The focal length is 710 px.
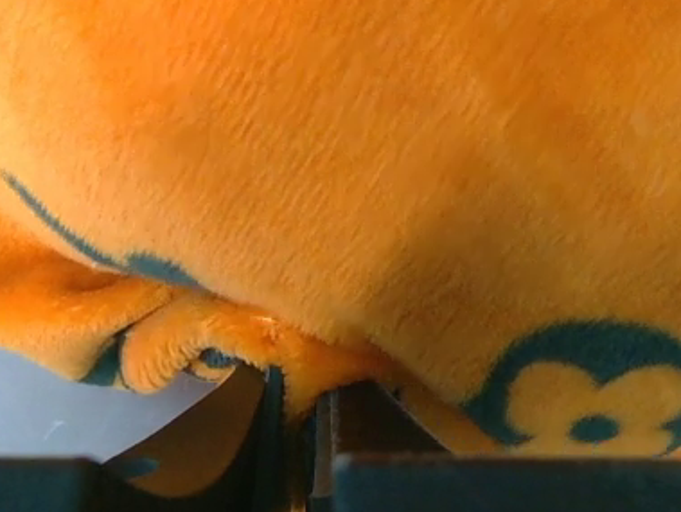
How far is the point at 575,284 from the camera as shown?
0.367ft

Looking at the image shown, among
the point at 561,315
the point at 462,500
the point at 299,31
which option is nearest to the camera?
the point at 462,500

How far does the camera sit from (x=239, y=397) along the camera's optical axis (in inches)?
3.88

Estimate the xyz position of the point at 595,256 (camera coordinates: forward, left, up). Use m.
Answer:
(0.108, -0.039, 0.000)

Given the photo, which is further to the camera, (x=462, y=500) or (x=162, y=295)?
(x=162, y=295)

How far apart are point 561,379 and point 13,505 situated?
107 millimetres

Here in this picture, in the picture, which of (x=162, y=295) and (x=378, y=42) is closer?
(x=378, y=42)

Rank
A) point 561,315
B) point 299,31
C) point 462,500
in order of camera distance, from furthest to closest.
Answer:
point 561,315 → point 299,31 → point 462,500

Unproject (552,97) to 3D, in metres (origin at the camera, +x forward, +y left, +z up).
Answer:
(0.095, -0.029, 0.022)

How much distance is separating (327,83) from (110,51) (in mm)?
29

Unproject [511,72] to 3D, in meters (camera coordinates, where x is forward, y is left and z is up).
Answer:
(0.093, -0.023, 0.024)

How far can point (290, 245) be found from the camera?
104 mm

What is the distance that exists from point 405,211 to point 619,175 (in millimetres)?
31

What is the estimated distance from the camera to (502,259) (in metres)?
0.109

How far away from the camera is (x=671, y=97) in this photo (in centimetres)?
9.7

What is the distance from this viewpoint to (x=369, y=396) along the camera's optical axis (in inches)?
3.92

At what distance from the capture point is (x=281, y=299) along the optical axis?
11.0 centimetres

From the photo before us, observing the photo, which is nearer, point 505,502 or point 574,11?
point 505,502

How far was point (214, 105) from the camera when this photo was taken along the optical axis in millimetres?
94

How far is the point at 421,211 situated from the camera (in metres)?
0.102

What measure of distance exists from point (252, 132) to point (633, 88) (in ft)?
0.172
